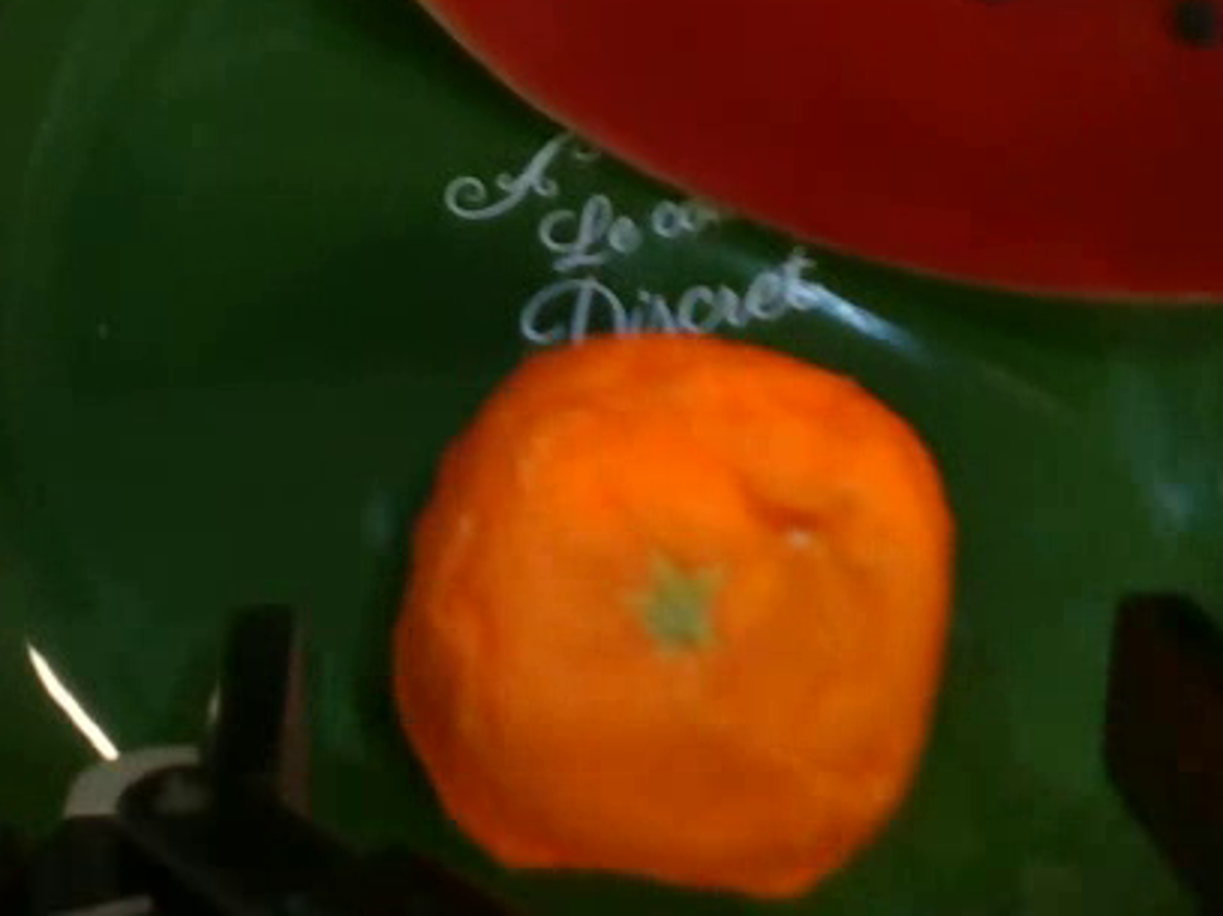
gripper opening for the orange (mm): 56
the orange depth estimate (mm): 184
